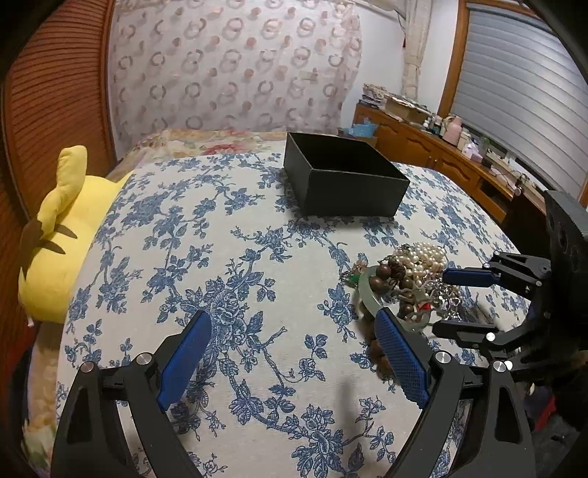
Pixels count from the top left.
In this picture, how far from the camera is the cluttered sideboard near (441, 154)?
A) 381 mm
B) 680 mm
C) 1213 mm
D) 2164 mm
C
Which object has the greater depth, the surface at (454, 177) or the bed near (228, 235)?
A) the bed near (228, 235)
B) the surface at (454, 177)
B
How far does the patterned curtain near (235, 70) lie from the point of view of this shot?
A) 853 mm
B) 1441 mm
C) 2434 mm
B
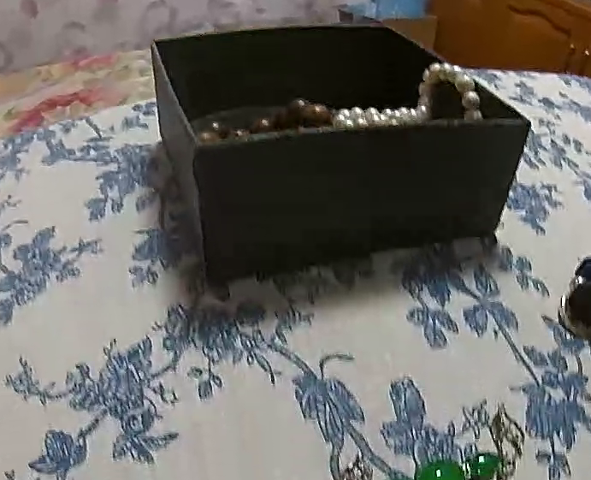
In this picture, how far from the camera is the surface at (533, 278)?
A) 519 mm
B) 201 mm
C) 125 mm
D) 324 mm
B
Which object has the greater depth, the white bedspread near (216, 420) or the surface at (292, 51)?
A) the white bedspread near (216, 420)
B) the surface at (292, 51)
B
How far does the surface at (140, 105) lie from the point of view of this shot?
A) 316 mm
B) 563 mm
A
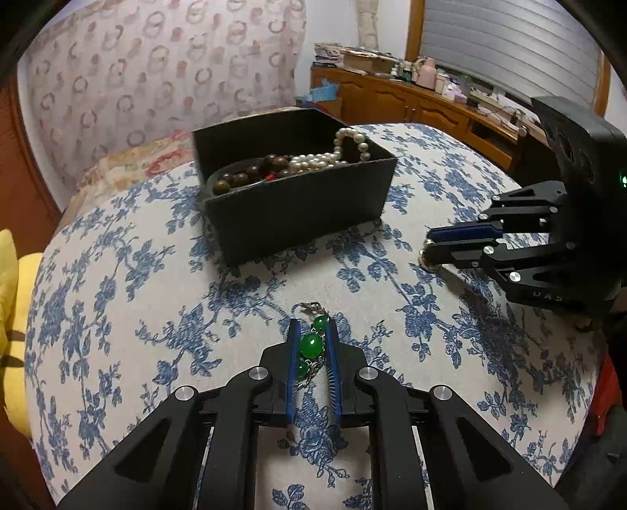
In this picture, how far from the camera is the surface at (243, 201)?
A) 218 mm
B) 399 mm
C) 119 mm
C
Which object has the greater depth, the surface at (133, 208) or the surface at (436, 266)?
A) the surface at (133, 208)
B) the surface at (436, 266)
A
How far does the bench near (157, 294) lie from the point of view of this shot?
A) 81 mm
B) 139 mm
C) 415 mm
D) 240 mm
B
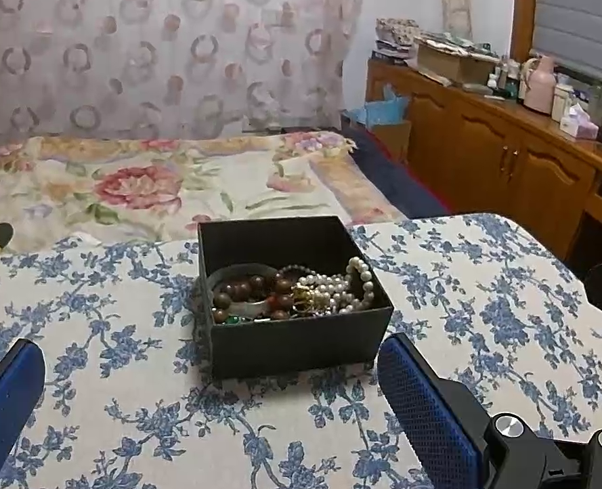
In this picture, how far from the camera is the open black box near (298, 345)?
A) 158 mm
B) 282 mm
B
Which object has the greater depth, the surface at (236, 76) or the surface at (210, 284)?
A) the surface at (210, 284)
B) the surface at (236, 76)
B
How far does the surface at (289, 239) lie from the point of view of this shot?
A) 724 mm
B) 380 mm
B
